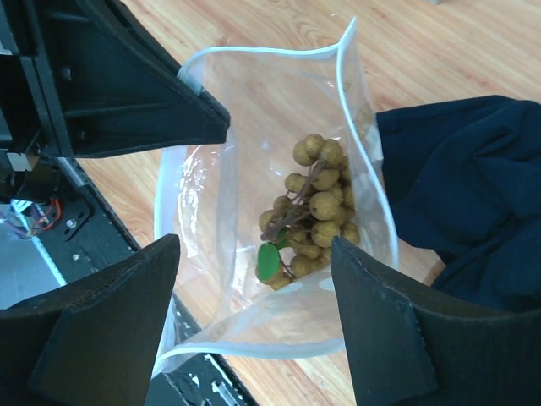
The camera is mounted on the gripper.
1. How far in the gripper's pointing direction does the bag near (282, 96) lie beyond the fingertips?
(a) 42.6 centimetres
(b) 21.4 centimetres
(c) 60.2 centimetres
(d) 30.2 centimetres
d
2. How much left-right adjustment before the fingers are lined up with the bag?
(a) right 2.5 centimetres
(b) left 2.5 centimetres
a
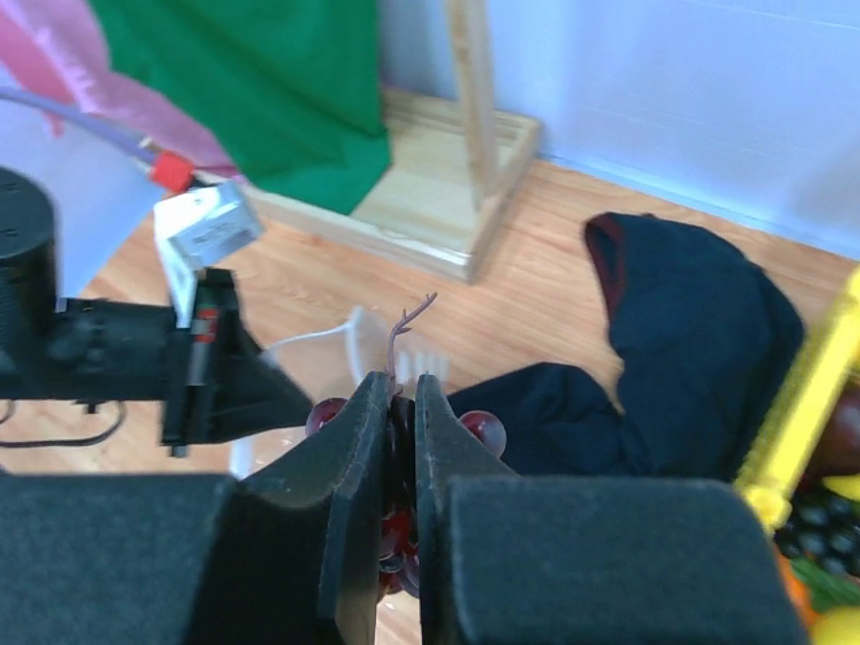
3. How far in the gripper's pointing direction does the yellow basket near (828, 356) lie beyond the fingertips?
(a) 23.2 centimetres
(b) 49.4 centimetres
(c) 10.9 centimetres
c
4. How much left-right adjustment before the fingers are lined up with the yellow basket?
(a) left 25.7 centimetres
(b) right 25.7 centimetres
b
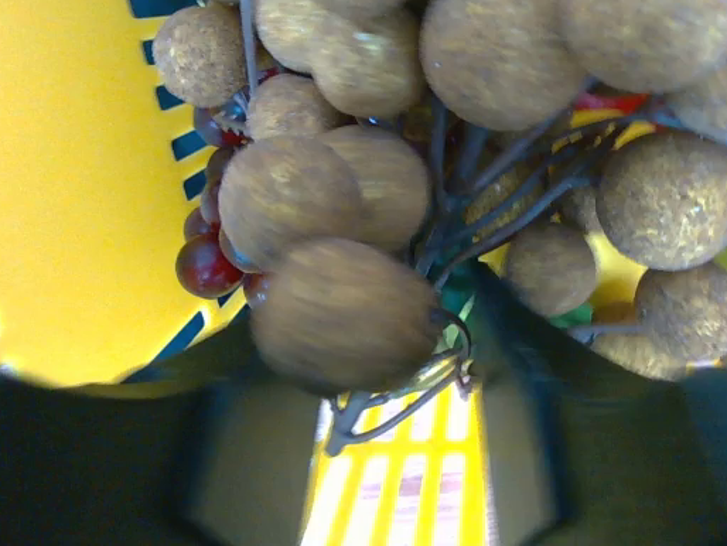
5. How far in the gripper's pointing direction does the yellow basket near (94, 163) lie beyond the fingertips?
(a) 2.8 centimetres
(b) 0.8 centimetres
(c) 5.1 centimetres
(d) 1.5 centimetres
a
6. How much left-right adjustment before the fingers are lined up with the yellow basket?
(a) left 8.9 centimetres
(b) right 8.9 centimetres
a
